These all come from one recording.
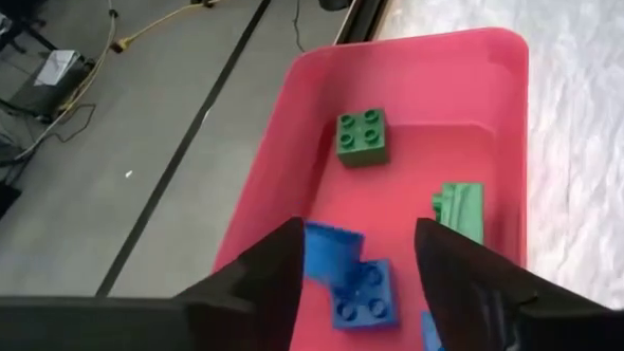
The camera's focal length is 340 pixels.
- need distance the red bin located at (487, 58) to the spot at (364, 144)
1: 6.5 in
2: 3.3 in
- 2: 3.3 in
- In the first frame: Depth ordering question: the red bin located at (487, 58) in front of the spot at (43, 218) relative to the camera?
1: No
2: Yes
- 2: Yes
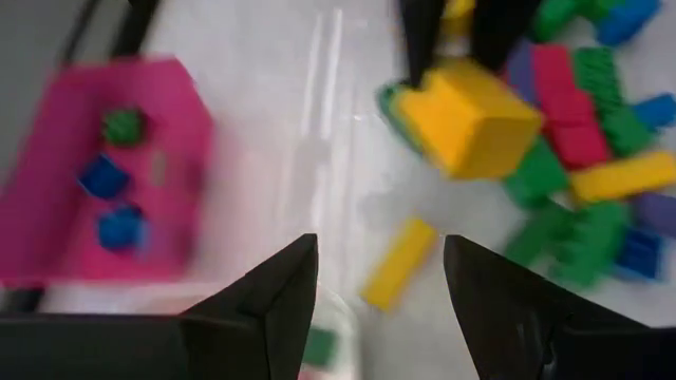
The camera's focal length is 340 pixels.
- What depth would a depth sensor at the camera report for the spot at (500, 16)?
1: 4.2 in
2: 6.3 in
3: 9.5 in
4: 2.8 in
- 2: 6.3 in
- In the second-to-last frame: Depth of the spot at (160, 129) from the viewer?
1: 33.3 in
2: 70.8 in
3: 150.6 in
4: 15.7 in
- 2: 70.8 in
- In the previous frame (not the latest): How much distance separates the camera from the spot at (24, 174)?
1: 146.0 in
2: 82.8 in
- 2: 82.8 in
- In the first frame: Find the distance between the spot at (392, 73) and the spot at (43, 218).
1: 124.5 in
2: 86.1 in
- 2: 86.1 in
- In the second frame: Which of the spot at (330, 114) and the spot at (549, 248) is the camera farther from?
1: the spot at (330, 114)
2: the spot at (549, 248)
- 1: the spot at (330, 114)
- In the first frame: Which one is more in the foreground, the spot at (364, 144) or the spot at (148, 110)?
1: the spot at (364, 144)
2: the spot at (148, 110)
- 1: the spot at (364, 144)
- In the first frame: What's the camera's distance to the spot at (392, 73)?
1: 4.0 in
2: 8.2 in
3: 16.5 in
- 2: 8.2 in
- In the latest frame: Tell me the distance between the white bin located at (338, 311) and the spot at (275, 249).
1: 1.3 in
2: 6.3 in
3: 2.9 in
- 3: 2.9 in
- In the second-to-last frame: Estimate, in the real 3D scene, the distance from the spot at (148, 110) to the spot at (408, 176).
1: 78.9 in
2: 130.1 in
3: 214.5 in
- 1: 78.9 in
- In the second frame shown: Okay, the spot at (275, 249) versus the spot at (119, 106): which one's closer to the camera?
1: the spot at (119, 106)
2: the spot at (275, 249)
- 2: the spot at (275, 249)
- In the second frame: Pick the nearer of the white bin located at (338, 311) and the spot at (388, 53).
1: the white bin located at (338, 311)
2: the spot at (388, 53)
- 1: the white bin located at (338, 311)
